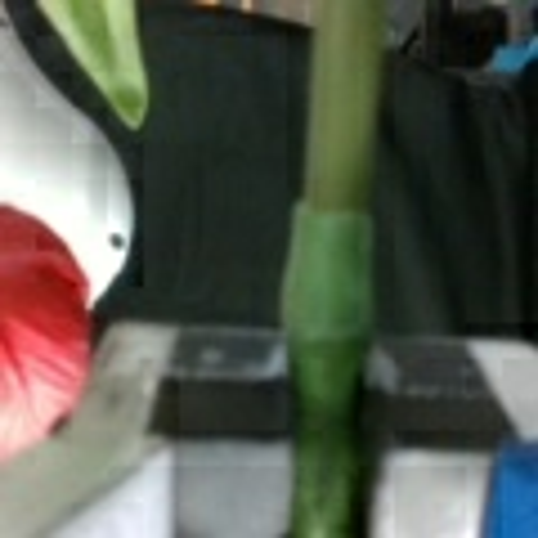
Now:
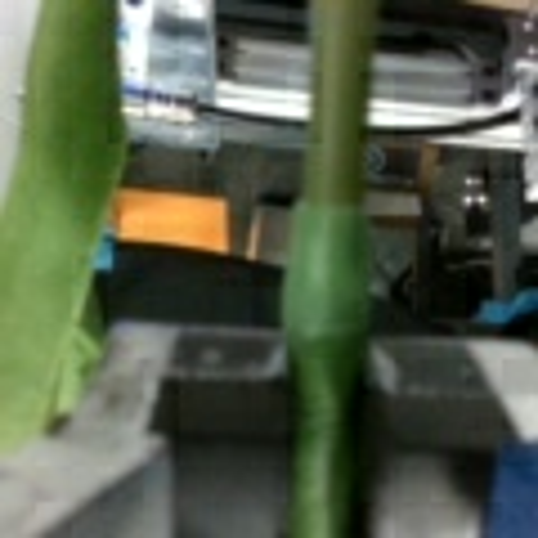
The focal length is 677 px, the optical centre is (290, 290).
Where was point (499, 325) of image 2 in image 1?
[514, 73]
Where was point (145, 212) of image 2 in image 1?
out of view
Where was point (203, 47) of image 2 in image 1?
out of view
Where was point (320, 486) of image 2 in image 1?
moved
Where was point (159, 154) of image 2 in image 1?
out of view
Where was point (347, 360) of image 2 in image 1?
on the gripper
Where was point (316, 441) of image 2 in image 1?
moved
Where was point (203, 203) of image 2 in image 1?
out of view
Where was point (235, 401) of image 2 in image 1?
on the gripper
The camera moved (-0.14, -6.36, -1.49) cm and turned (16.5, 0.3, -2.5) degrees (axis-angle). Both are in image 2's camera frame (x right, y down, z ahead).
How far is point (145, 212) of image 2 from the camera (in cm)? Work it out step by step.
In image 1: out of view, so can't triangulate
Depth by eye ≈ 223.0 cm
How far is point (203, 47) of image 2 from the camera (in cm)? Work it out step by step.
In image 1: out of view, so can't triangulate
Depth by eye ≈ 48.9 cm
